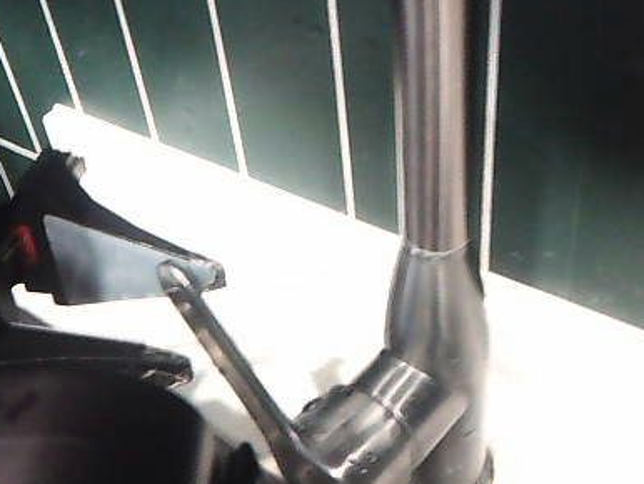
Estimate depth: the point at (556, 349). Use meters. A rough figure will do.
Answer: 0.36 m
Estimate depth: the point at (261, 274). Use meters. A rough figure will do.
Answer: 0.46 m
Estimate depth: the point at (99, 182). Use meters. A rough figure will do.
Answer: 0.53 m
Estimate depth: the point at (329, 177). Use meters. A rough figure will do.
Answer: 0.39 m
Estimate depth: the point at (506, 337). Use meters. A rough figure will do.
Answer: 0.38 m
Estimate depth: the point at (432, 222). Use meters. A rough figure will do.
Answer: 0.25 m
